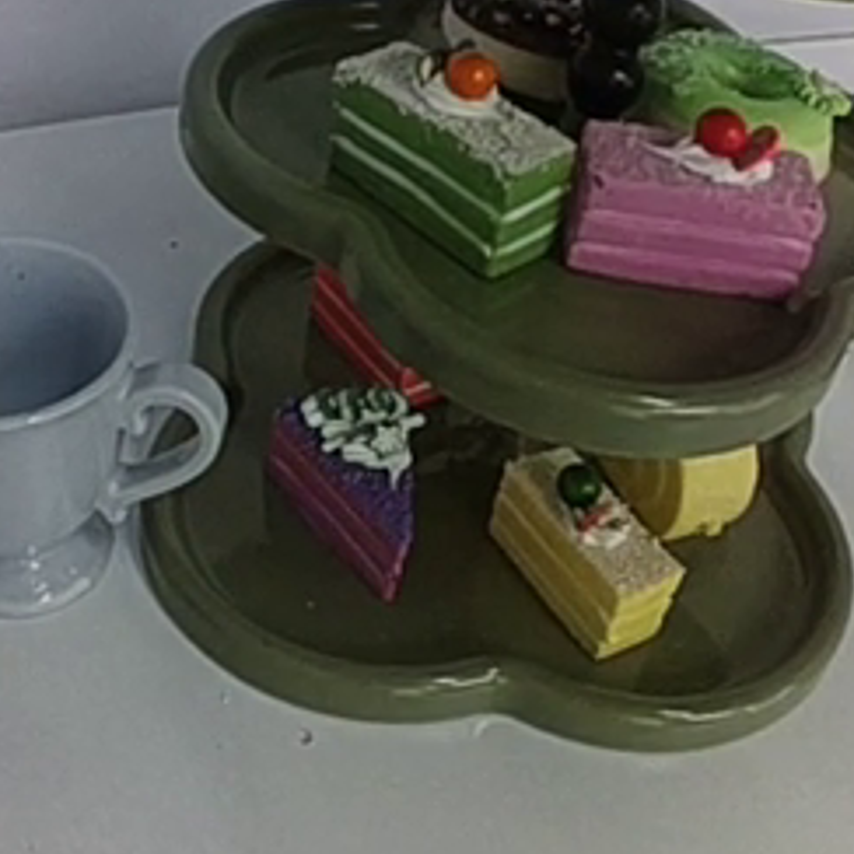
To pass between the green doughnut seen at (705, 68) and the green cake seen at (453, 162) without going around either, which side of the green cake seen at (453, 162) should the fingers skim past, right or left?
right
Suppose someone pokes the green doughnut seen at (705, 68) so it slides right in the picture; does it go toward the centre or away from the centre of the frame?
away from the centre
